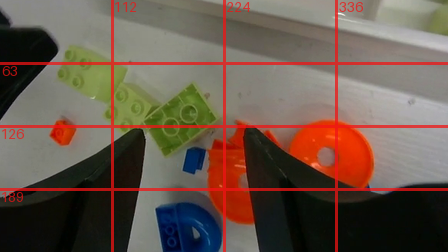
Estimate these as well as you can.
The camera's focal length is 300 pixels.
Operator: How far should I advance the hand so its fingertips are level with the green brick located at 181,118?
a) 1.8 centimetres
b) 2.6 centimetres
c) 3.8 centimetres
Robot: c
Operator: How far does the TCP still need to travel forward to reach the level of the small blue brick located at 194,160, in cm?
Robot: 1.8 centimetres
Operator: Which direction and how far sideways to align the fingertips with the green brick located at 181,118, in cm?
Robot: left 1.0 centimetres
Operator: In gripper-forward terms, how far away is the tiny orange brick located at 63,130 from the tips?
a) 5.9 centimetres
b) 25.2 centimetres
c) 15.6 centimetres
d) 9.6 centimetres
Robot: a
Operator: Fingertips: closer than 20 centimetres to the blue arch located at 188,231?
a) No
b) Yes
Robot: b
